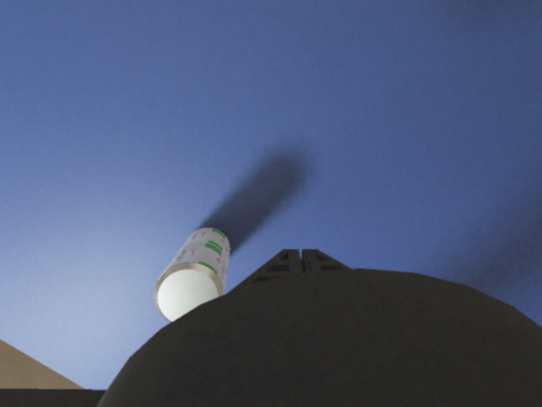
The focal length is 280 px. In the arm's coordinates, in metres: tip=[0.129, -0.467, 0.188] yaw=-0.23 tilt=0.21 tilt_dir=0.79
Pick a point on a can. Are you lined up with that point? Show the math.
Can: at (194, 273)
Spot straight below the gripper: (258, 196)
Offset right in the picture ≈ -0.057 m
Offset up in the picture ≈ -0.044 m
Picture right, in the arm's axes = (cos(yaw), sin(yaw)) = (cos(-0.23), sin(-0.23)) = (0.974, -0.228)
Picture up, in the arm's axes = (-sin(yaw), cos(yaw)) = (0.228, 0.974)
Move = offset right * picture right + offset up * picture up = -0.057 * (0.974, -0.228) + (-0.044) * (0.228, 0.974) = (-0.066, -0.030) m
Goal = tip + move = (0.129, -0.467) + (-0.066, -0.030) = (0.063, -0.497) m
Distance to move = sqrt((-0.066)^2 + (-0.030)^2) = 0.072 m
Lined up (within 0.02 m)? 0.072 >= 0.02, so no
